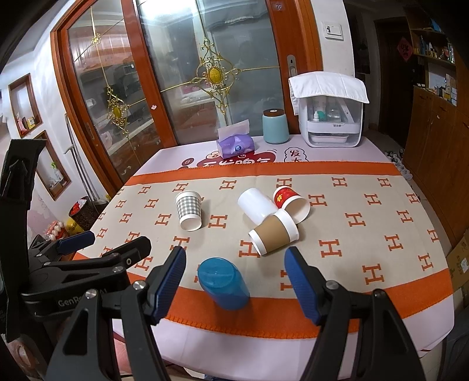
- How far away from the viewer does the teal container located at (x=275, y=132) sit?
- 68.1 cm
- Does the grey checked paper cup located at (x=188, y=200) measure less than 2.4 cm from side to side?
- no
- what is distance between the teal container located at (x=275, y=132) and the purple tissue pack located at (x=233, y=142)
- 17.9 cm
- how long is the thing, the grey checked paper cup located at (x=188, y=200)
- 10.3 cm
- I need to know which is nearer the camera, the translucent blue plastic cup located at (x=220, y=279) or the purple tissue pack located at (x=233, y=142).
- the translucent blue plastic cup
